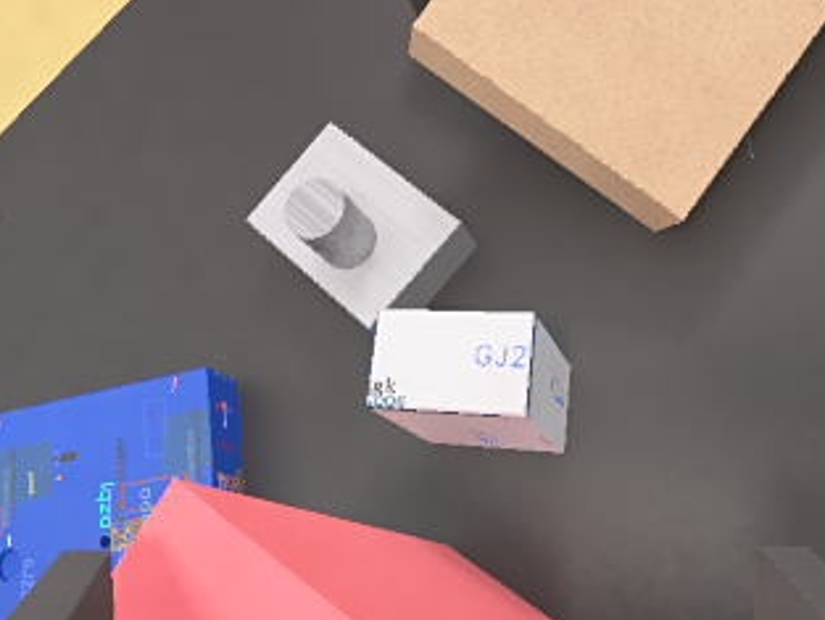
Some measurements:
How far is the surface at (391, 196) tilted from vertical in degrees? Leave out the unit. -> 90
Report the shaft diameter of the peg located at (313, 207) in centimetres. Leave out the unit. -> 2.1
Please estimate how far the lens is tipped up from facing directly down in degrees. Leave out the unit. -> 25
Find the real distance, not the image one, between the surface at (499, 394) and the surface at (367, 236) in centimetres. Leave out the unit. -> 8.8
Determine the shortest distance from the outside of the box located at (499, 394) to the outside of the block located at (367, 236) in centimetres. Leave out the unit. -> 1.8
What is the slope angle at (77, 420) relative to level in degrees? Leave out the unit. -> 0
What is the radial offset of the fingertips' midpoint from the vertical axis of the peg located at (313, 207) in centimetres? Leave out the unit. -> 14.2
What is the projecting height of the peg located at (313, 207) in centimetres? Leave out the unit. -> 3.0
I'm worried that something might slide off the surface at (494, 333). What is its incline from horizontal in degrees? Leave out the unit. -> 0
